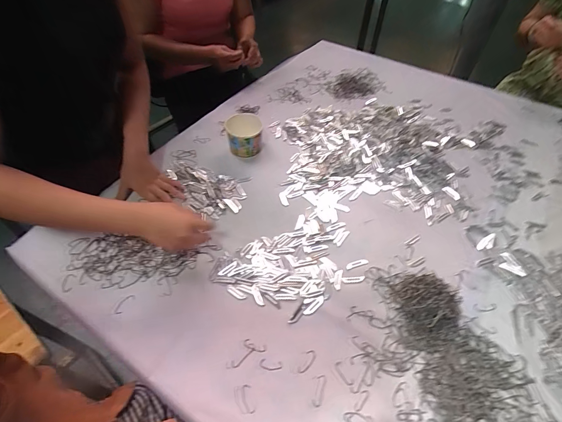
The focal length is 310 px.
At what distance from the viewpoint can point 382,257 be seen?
592mm

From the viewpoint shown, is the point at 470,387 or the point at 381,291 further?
the point at 381,291

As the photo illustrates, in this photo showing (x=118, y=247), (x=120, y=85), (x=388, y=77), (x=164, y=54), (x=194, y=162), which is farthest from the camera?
(x=388, y=77)

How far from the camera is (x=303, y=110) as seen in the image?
2.995ft

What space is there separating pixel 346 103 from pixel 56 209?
0.797 metres

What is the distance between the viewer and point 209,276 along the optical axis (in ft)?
1.824

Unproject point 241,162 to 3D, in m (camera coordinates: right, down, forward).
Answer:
(-0.096, -0.118, 0.761)

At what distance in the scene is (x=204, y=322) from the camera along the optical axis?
0.507m

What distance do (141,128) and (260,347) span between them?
51.7cm

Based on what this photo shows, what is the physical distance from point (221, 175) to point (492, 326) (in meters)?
0.589

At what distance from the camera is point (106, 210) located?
1.437 ft

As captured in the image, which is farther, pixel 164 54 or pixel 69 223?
pixel 164 54

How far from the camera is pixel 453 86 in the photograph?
3.351ft

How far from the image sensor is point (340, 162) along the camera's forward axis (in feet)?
2.452

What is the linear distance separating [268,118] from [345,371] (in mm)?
663

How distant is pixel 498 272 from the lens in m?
0.578

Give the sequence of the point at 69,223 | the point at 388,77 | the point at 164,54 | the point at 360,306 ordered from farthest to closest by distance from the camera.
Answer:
the point at 388,77 > the point at 164,54 > the point at 360,306 > the point at 69,223

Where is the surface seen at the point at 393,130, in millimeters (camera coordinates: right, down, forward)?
(295, -210, 813)

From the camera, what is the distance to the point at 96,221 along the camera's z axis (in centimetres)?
44.3

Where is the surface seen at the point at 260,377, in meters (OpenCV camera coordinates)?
(-0.030, 0.243, 0.455)

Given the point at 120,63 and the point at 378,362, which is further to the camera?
the point at 120,63

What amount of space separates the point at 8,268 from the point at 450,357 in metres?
1.480

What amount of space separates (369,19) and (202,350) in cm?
178.1
